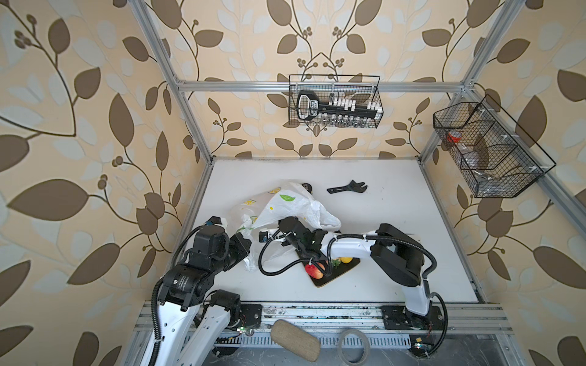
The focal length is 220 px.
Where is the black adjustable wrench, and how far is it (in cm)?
(359, 187), 109.5 cm
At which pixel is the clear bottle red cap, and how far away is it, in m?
(480, 176), 0.733 m
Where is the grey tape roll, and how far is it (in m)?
(365, 341), 0.722 m
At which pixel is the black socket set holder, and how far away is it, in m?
(309, 105), 0.856 m
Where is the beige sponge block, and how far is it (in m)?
(288, 335), 0.689 m
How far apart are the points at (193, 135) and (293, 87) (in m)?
0.566
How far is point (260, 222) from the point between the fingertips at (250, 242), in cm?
7.6
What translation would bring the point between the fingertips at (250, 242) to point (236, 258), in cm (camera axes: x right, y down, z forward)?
-1.1, 1.3, -10.8
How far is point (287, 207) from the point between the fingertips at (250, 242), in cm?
19.5
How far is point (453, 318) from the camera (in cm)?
75.4
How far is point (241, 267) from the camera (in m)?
0.647
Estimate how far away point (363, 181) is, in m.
1.121
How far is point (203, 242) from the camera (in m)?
0.490
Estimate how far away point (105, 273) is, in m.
0.633
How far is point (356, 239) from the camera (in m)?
0.570
